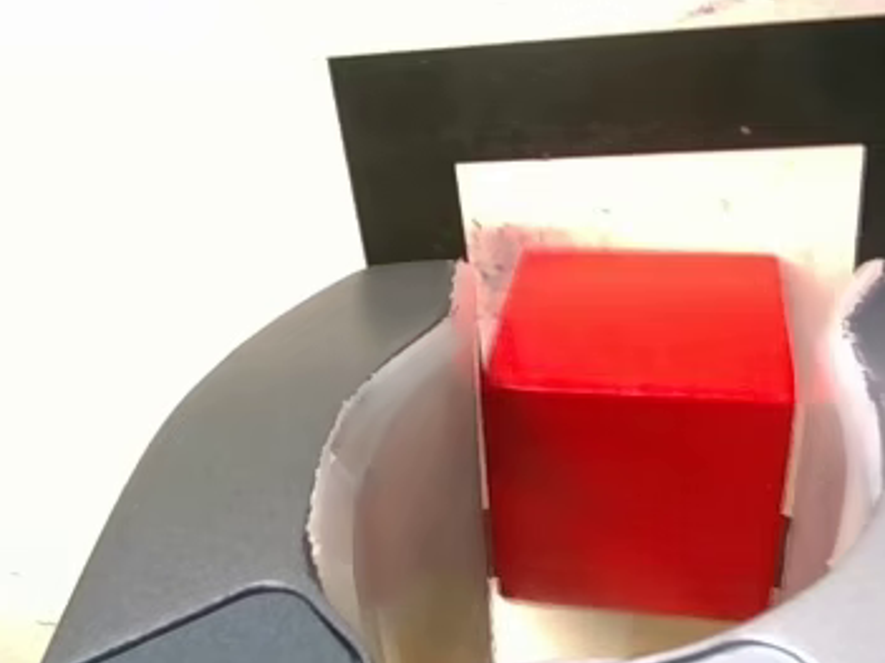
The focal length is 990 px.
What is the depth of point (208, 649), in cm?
7.0
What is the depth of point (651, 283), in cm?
14.8
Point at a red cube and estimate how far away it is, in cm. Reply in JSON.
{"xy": [636, 381], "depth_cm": 12.6}
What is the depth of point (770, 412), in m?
0.122
